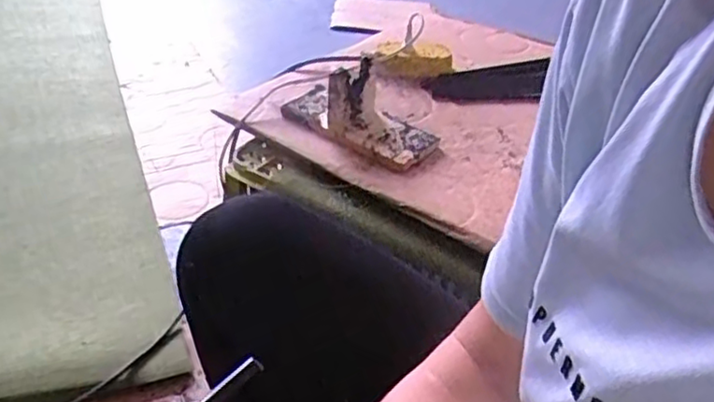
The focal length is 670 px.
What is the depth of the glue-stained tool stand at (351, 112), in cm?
84.1
